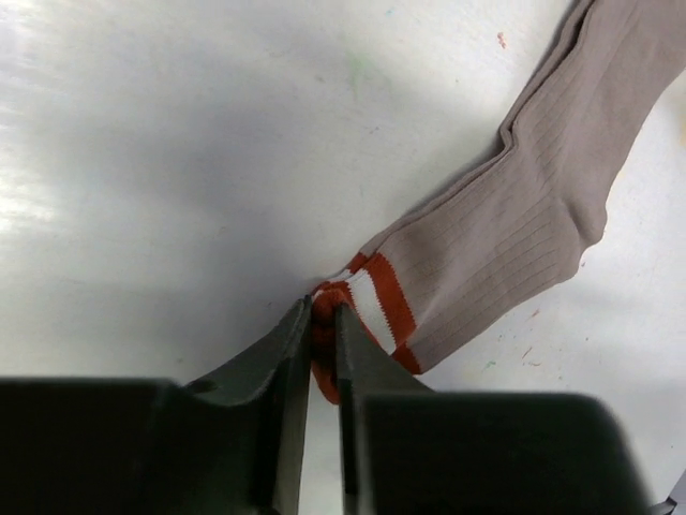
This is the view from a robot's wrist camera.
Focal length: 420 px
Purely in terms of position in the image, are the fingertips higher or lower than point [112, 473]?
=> The fingertips are higher in the image.
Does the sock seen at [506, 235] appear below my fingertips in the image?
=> No.
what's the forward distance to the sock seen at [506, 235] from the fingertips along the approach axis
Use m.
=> 0.056 meters from the fingertips.
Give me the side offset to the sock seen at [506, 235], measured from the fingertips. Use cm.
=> 8.4 centimeters right or so.
